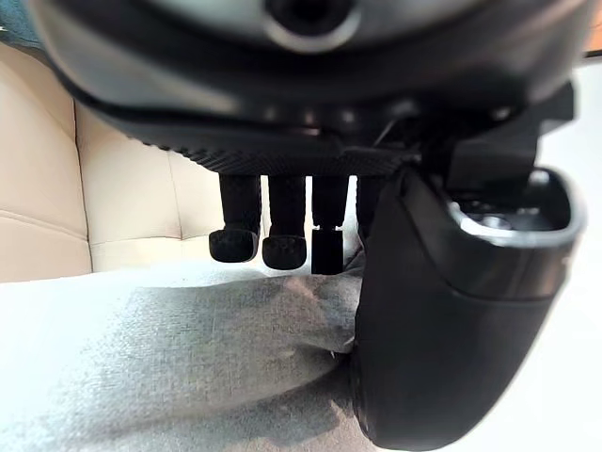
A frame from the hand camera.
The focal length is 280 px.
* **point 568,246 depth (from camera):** 4.3cm
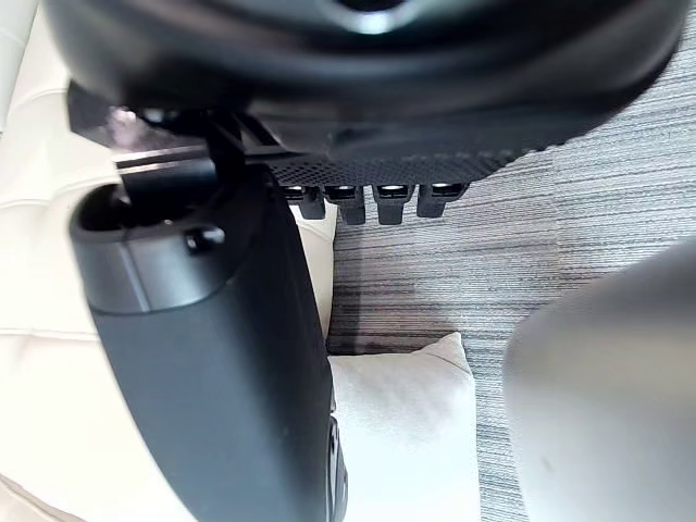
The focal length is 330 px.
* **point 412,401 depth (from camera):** 41.9cm
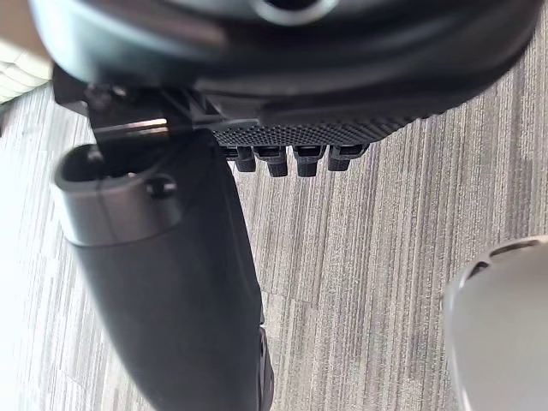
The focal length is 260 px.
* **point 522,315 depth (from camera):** 13.0cm
